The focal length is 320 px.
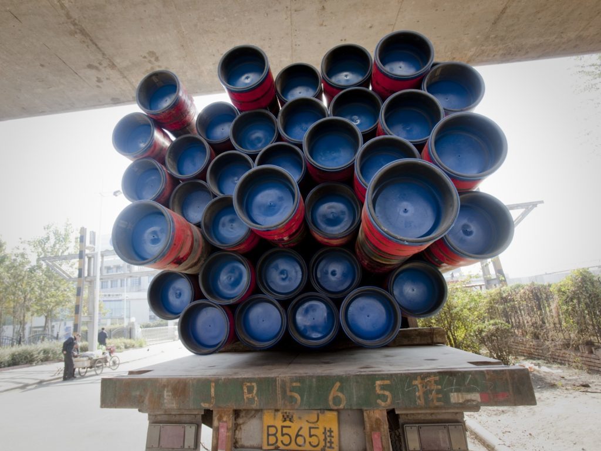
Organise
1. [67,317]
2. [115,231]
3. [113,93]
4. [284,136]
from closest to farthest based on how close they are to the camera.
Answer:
[115,231], [284,136], [113,93], [67,317]

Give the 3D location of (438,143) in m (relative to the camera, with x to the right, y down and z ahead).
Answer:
(0.90, -0.53, 2.11)

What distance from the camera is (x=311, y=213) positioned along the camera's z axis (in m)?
2.37

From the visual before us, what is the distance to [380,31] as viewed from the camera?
3.84 meters

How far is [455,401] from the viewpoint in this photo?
4.60 ft

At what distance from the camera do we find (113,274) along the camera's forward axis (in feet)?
51.1

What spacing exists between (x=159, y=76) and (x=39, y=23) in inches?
75.0

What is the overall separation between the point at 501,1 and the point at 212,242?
3.97 metres

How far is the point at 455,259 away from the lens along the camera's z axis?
2.03 metres

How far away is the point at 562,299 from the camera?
22.2ft

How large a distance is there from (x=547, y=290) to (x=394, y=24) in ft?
24.0

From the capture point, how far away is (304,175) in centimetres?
240

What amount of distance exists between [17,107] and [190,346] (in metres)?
4.69

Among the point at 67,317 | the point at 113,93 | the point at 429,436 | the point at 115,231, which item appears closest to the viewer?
the point at 429,436

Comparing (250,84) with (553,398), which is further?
(553,398)

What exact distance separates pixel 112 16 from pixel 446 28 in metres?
3.76

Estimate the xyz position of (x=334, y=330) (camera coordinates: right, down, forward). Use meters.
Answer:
(0.24, 0.74, 2.28)

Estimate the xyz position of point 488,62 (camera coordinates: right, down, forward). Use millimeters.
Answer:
(2513, -2182, 4352)

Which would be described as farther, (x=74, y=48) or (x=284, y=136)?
(x=74, y=48)

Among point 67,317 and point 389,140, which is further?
point 67,317

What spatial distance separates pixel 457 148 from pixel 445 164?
17cm

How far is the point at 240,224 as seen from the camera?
242cm

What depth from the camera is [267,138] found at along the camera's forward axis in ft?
9.13
